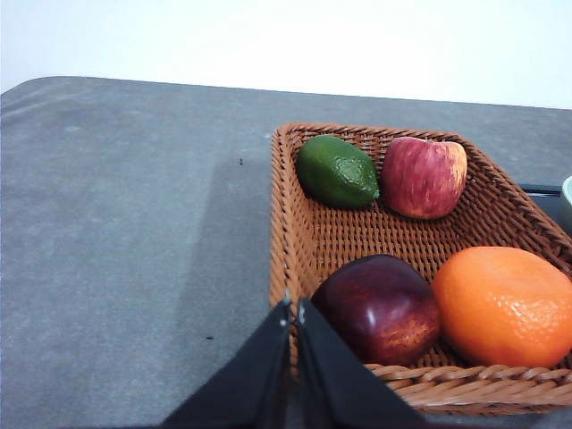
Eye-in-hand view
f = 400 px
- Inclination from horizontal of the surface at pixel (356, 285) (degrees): 25
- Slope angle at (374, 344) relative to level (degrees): 60
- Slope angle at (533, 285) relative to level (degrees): 5
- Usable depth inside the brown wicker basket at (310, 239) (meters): 0.056
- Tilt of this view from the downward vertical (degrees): 57
